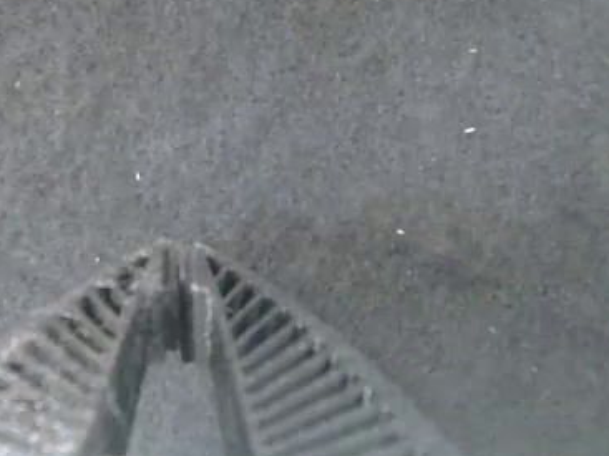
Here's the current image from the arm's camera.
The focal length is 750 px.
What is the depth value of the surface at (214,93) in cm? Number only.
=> 14.5
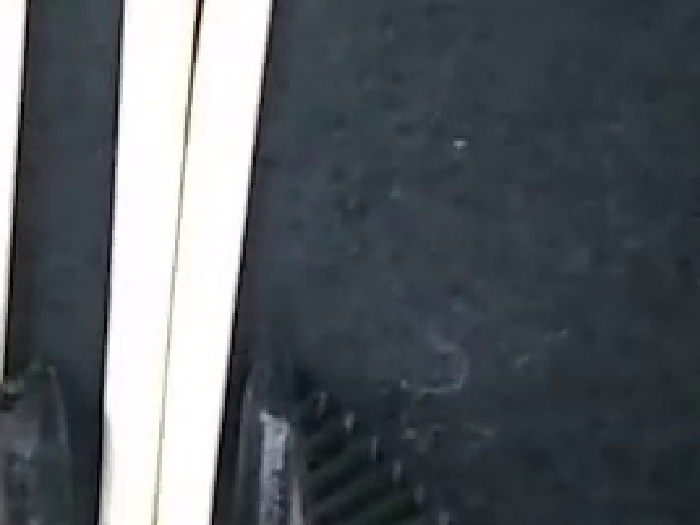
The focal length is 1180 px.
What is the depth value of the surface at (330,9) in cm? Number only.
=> 10.2
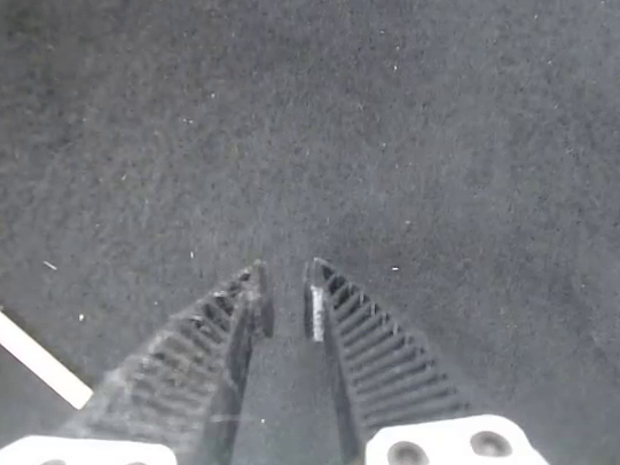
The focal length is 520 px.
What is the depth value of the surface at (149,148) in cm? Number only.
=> 15.8
